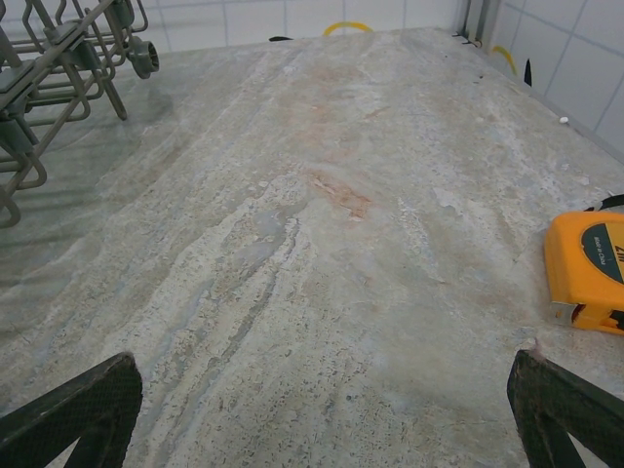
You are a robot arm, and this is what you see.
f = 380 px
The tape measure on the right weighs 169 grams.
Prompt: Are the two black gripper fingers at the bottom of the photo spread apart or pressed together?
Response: The two gripper fingers are spread apart.

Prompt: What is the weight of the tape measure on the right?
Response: The tape measure weighs 169 grams.

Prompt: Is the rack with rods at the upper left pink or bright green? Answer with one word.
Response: Grey

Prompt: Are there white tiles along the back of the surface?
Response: Yes, there are white tiles.

Prompt: How far is the orange tape measure at (x=587, y=257) beyond where the jaws currently end, along the gripper axis? Answer in millimeters. Leave out the unit.
Response: 71

